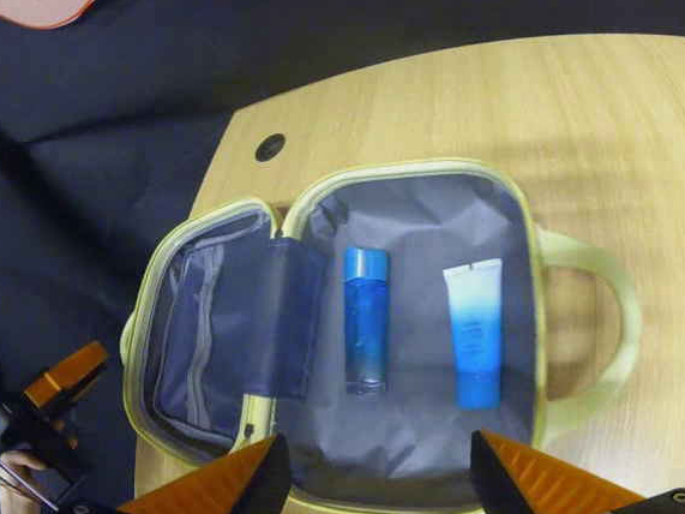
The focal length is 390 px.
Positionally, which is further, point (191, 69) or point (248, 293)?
point (191, 69)

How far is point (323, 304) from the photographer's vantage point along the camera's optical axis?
1.156 ft

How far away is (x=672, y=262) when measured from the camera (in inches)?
9.15

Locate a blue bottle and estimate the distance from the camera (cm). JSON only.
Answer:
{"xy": [365, 320], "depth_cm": 31.9}

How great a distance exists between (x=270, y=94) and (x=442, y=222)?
1.263ft

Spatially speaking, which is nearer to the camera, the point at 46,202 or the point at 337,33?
the point at 337,33

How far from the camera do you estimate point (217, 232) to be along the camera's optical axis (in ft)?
1.42

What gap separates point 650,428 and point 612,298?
0.12 meters

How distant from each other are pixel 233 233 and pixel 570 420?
1.269 feet

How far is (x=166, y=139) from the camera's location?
629 mm

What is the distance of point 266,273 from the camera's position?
0.33 meters

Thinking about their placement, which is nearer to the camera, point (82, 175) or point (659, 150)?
point (659, 150)

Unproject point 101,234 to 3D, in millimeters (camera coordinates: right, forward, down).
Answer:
(-513, 706, -60)

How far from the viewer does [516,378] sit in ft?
0.77

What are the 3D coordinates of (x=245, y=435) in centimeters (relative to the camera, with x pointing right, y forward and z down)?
(-8.0, 27.3, 16.0)

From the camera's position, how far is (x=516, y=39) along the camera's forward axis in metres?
0.39

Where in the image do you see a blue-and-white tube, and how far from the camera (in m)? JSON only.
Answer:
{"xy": [473, 333], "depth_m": 0.271}

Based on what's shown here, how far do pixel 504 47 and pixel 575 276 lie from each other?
1.155 feet

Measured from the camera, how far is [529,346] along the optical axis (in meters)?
0.22
